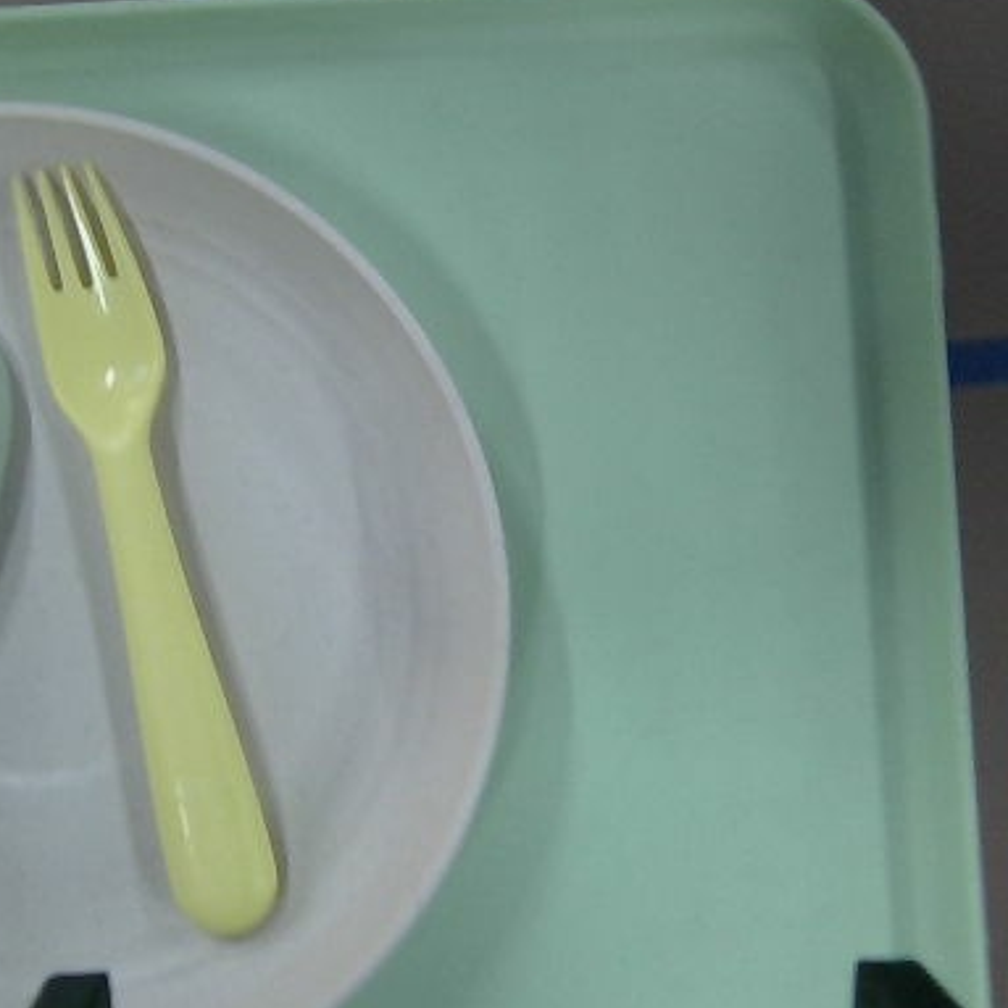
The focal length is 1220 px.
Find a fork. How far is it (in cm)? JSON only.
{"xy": [96, 311], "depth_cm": 26.0}
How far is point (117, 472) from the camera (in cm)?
26.0
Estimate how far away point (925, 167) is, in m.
0.264
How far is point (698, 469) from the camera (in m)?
0.268
